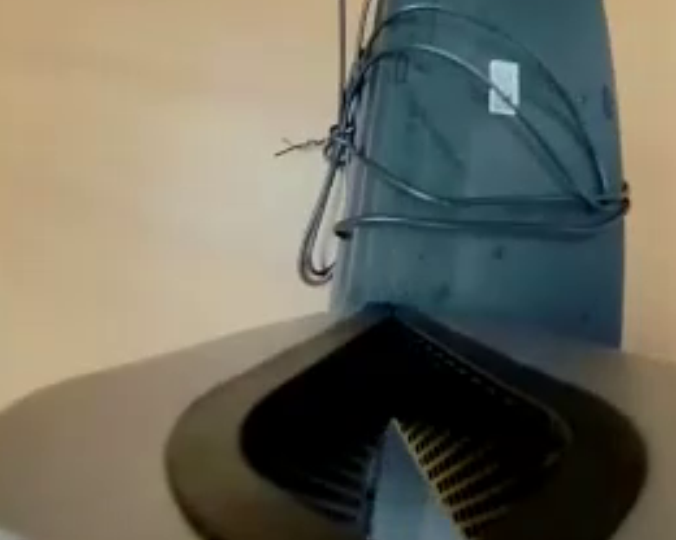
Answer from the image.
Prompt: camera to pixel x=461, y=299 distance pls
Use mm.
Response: 158 mm

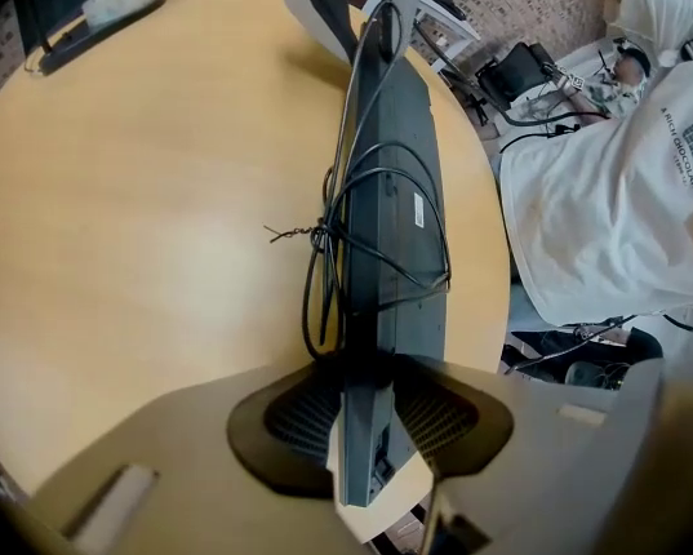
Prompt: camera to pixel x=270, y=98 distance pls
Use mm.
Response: 126 mm

